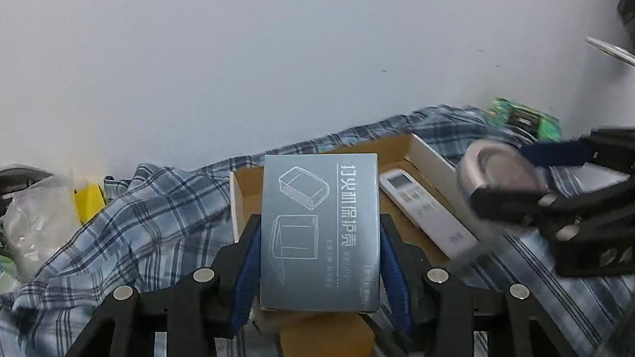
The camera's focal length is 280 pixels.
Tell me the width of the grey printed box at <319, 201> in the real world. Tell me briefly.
I'd say 4.3 cm.
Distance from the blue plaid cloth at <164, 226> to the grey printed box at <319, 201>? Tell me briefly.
Estimated: 25.1 cm.
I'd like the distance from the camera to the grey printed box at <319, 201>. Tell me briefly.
10.3 cm from the camera.
